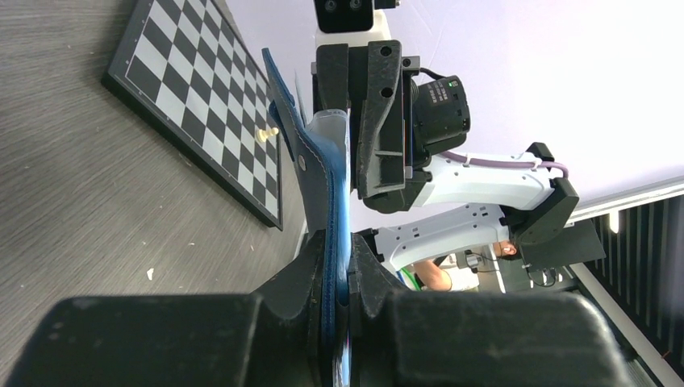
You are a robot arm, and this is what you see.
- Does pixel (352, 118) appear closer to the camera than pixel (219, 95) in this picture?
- Yes.
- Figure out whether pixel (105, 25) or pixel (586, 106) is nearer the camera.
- Pixel (105, 25).
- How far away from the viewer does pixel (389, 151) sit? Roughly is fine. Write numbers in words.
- Twenty-four centimetres.
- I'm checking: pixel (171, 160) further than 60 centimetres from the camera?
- No.
